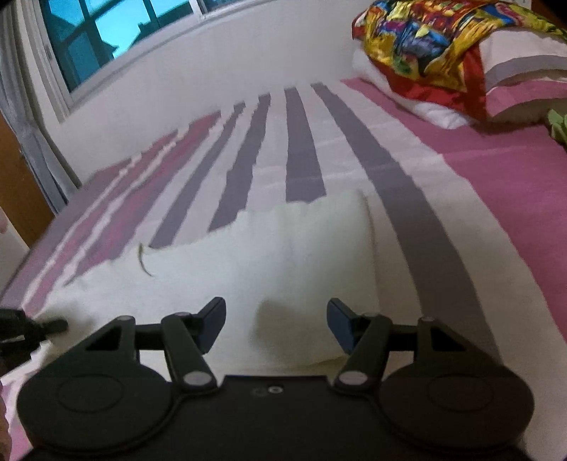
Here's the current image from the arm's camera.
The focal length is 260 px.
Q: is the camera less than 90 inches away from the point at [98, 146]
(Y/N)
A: Y
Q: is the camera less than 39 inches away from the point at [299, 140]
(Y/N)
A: Y
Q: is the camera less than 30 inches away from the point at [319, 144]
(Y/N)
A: Y
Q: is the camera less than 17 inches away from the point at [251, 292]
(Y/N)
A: Y
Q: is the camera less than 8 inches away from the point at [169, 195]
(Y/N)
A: N
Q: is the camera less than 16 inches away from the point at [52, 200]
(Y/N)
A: N
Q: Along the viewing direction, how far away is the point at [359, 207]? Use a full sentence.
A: In this image, the depth of the point at [359, 207] is roughly 9.2 inches.
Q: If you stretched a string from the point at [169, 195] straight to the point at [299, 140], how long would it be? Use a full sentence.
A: The vector from the point at [169, 195] to the point at [299, 140] has a length of 10.2 inches.
